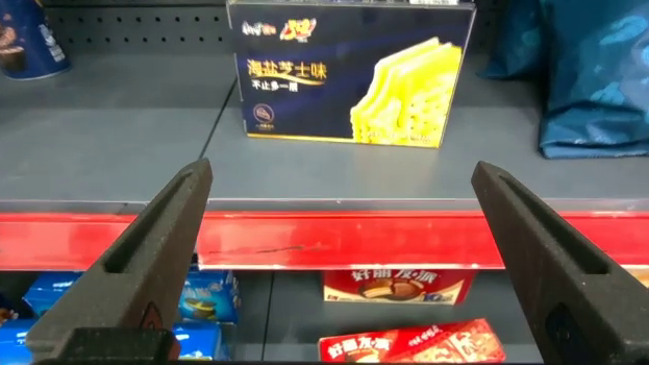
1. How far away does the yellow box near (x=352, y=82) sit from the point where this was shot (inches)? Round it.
10 inches
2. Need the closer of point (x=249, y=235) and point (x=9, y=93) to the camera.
point (x=249, y=235)
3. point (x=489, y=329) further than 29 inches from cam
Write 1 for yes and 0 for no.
0
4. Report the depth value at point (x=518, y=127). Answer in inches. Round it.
13 inches
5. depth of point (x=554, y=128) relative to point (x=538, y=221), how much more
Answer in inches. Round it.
8 inches
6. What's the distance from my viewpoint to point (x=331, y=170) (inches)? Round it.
11 inches
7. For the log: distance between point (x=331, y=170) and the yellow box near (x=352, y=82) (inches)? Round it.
3 inches
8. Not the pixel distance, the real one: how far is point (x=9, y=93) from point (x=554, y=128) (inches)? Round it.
21 inches
